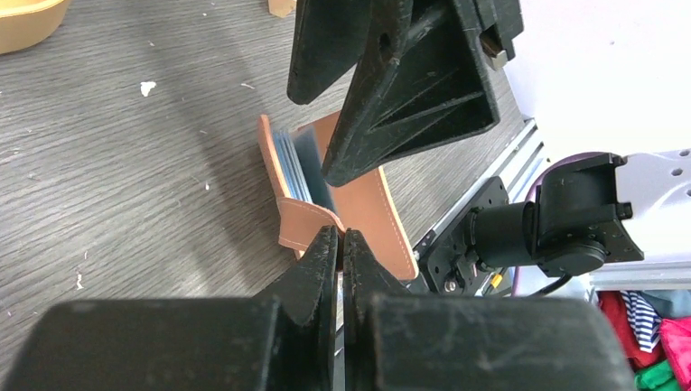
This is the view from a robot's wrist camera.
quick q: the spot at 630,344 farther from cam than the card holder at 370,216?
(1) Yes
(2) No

1

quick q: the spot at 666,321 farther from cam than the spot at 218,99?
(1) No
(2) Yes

2

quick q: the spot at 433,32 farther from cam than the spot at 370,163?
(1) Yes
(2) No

2

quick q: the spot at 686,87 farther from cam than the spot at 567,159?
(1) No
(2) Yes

2

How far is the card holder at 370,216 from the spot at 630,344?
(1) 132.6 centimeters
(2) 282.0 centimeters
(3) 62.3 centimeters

3

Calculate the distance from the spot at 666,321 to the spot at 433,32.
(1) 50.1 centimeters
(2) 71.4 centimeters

2

